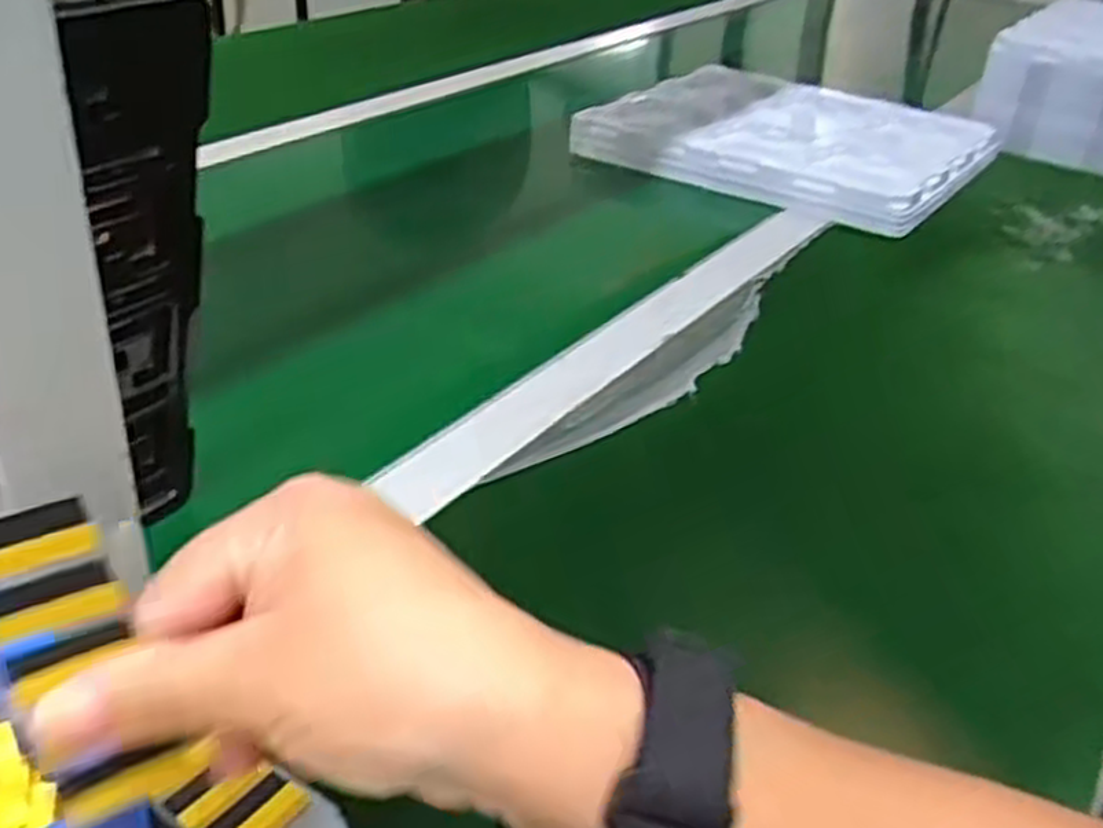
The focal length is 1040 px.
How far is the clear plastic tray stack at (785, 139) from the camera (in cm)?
93.2
